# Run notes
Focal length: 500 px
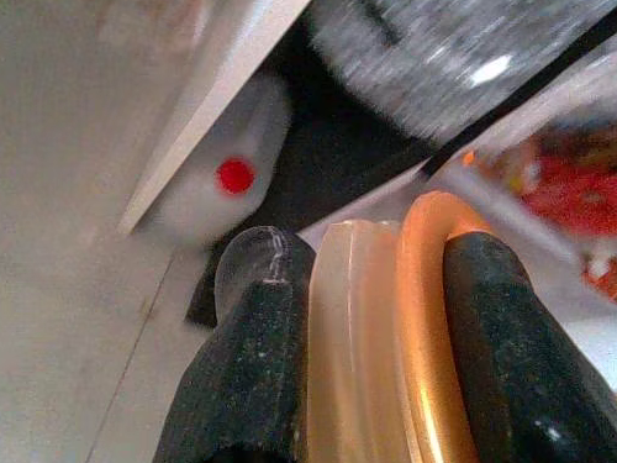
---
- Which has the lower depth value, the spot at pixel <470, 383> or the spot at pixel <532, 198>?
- The spot at pixel <470, 383>, it seems.
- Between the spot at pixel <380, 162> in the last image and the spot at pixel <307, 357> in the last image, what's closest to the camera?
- The spot at pixel <307, 357> in the last image is closer to the camera.
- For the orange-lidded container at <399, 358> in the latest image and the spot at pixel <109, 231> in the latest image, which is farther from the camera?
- The spot at pixel <109, 231> in the latest image lies farther out.
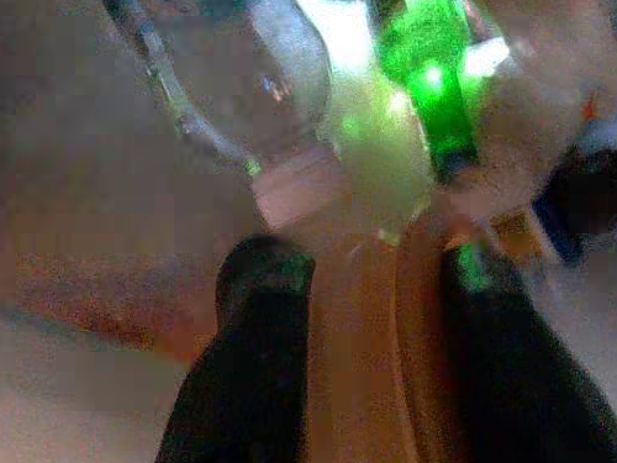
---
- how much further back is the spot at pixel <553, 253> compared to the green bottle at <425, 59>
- Depth difference is 7.8cm.
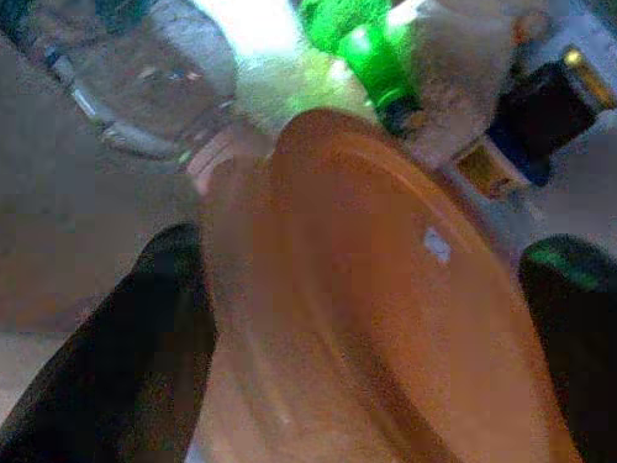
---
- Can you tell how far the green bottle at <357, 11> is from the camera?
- Roughly 32.3cm from the viewpoint.
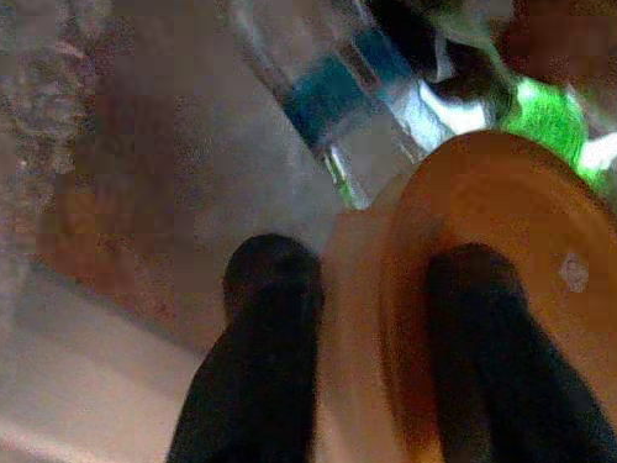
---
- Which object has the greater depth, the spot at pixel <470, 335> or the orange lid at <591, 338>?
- It would be the orange lid at <591, 338>.
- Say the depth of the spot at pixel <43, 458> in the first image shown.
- Approximately 65.3cm.
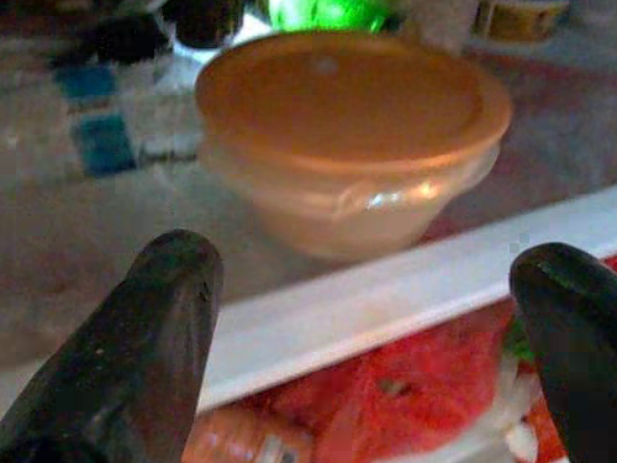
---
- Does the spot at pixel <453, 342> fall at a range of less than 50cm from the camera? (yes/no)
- yes
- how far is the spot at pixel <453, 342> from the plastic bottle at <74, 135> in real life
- approx 24.7cm
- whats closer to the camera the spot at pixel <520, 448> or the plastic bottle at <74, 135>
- The plastic bottle at <74, 135>.
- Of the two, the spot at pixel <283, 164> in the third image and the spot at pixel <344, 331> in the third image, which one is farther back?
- The spot at pixel <283, 164> in the third image is more distant.
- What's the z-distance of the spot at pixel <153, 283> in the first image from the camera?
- Approximately 77.2cm.
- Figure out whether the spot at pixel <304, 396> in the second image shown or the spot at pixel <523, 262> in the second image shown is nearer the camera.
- That's the spot at pixel <304, 396> in the second image shown.
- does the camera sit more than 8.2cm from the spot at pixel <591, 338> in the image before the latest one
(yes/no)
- yes
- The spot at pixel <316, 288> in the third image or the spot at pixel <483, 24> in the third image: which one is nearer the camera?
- I'd say the spot at pixel <316, 288> in the third image.
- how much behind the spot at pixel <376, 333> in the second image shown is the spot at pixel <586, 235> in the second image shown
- Roughly 33.3cm.
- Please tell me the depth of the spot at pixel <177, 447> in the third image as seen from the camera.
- Its depth is about 7.4cm.
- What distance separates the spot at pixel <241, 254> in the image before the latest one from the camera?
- The depth is 9.5cm.
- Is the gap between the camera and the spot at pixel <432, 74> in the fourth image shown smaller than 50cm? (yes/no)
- yes
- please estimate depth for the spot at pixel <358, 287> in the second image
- 7.7cm from the camera.
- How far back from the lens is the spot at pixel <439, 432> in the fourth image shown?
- 7.9cm, roughly.
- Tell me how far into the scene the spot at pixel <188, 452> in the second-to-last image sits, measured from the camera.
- Around 6.1cm.
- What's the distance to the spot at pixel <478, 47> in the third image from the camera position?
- 33.7cm from the camera.
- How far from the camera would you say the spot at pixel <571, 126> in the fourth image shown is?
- 32.9cm from the camera.
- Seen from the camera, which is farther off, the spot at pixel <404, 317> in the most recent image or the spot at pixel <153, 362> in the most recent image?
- The spot at pixel <404, 317> in the most recent image, I'd say.
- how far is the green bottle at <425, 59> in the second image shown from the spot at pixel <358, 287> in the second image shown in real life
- 27.3cm or so.
